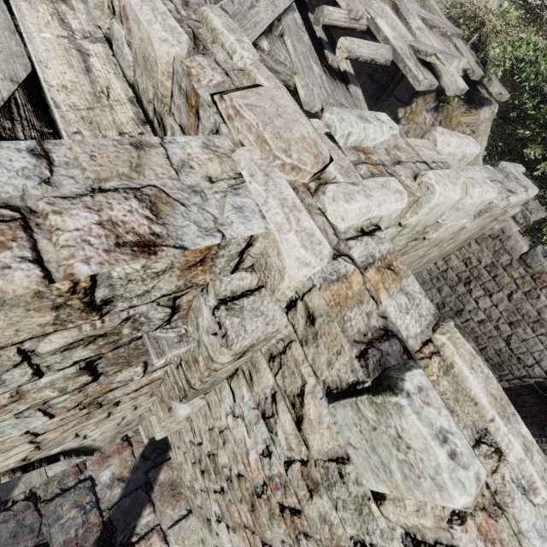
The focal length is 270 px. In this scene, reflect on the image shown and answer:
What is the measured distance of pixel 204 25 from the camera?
6.43ft

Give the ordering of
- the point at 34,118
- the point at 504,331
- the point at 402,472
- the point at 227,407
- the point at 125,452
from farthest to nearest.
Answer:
the point at 504,331
the point at 125,452
the point at 227,407
the point at 34,118
the point at 402,472

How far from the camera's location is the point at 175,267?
1062 mm

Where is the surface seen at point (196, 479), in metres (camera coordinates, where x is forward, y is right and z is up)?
(4.30, -1.22, -3.25)

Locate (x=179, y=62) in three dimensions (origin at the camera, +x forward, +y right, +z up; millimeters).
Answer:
(1605, -549, 1237)

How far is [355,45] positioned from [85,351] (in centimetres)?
643

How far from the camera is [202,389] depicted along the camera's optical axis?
2.01 m

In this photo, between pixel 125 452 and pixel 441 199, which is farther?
pixel 125 452

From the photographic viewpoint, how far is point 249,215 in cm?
121

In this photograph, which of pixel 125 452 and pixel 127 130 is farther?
pixel 125 452

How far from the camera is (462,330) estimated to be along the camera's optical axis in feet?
4.23

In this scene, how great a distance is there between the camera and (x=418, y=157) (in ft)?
7.29

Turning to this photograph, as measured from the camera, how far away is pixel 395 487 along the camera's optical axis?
1.00m

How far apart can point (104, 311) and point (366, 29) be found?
781 cm

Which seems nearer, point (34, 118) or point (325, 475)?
point (325, 475)

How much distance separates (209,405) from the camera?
2.89m

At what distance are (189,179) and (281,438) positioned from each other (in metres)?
1.61

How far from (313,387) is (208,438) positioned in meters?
2.49

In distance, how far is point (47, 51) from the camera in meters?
1.98

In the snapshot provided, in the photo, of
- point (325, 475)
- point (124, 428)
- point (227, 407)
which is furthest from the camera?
point (124, 428)

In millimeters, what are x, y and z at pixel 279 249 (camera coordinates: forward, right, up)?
(1210, 28, 108)

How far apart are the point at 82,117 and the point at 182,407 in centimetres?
232

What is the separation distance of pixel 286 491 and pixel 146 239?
1.91m
